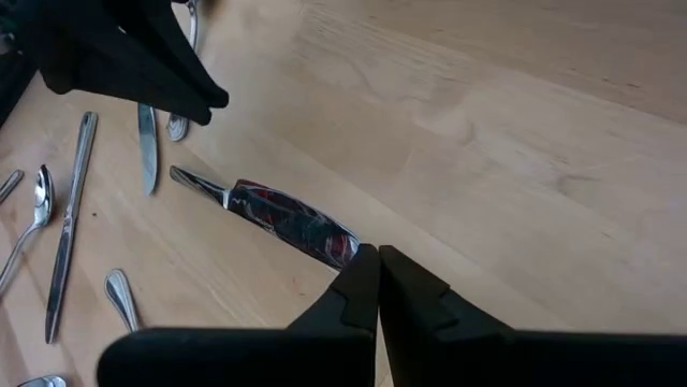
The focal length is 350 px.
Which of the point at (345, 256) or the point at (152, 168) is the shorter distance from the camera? the point at (345, 256)
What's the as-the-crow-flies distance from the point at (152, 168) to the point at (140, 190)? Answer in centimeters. 2.4 cm
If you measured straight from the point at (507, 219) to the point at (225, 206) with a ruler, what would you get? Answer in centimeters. 17.5 cm
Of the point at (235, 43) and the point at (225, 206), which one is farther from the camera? the point at (235, 43)
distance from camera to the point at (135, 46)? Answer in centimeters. 16.5 cm
